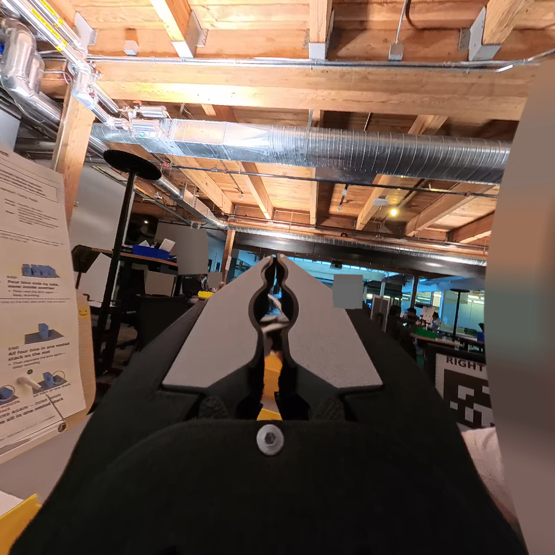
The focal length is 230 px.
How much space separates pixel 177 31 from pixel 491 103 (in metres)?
2.666

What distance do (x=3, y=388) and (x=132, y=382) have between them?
0.412m

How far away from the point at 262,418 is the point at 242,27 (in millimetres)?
3088

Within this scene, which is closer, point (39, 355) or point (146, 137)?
point (39, 355)

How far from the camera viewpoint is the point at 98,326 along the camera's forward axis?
1943 mm

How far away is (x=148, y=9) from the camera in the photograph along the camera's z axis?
2.146 m

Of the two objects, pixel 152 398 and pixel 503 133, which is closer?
pixel 152 398

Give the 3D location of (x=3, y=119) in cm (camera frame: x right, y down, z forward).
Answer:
(-330.0, -190.1, 280.2)

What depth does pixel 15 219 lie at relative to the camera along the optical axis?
356mm

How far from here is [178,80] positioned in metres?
2.223

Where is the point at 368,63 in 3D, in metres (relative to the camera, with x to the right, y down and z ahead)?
(0.744, -1.754, 1.905)

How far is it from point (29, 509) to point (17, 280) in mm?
289

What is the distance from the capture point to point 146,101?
2871 mm

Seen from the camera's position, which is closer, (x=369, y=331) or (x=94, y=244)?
(x=369, y=331)

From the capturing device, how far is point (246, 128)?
251.9cm

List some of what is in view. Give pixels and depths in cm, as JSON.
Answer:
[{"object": "yellow bin", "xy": [18, 510], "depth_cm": 26.2}]

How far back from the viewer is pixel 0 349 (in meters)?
0.308

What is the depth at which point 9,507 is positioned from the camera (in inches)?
13.75
